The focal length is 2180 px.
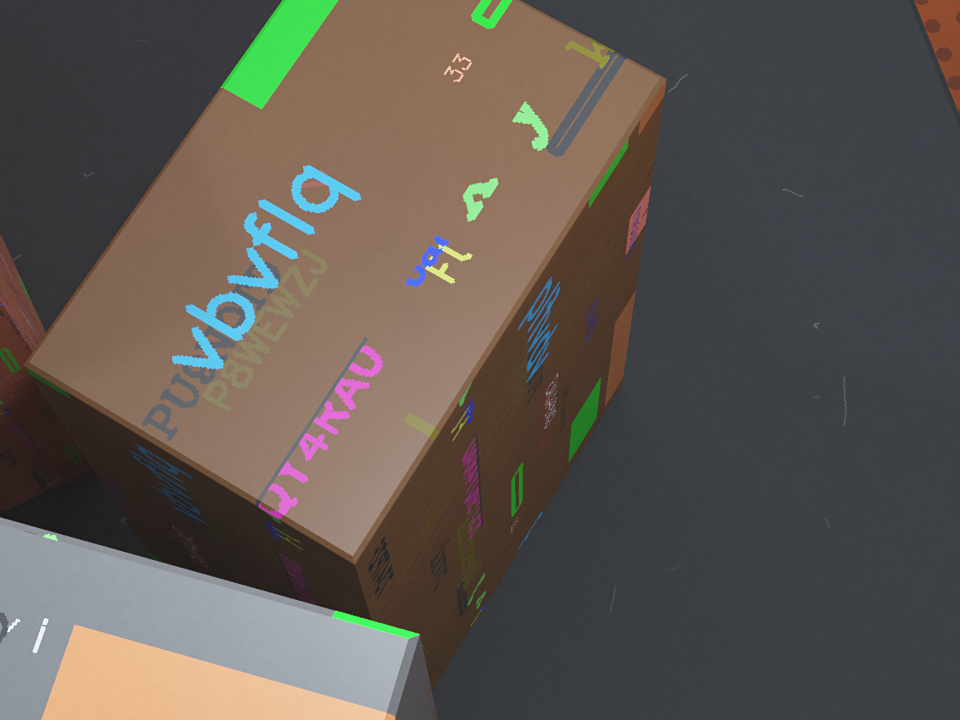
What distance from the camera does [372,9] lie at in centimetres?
35.8

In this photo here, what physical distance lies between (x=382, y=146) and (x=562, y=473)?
0.514 ft

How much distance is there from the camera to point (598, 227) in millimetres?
368

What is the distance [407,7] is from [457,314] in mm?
54

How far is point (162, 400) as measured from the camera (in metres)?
0.336

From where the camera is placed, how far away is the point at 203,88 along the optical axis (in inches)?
20.93

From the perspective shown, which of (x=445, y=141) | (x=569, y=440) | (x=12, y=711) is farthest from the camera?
(x=569, y=440)

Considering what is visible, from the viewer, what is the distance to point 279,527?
33.7 centimetres

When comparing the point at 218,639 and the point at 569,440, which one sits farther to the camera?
the point at 569,440

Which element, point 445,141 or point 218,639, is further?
point 445,141

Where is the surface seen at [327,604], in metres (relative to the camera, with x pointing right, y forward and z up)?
(-0.026, 0.379, -0.042)

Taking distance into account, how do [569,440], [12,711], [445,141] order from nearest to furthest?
1. [12,711]
2. [445,141]
3. [569,440]

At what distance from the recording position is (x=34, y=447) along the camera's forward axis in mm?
471

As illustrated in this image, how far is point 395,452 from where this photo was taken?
33.3cm

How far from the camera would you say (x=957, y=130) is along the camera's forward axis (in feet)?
1.721

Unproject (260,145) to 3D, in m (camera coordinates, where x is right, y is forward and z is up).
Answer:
(-0.035, 0.350, 0.034)

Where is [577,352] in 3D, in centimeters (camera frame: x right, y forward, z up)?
(1.9, 41.8, 0.1)

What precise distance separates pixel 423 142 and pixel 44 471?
173 millimetres

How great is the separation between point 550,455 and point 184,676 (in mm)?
263

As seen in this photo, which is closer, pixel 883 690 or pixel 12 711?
pixel 12 711

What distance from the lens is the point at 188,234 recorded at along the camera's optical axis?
13.59 inches

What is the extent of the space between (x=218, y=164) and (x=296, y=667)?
0.537ft

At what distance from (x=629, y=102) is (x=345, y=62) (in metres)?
0.047
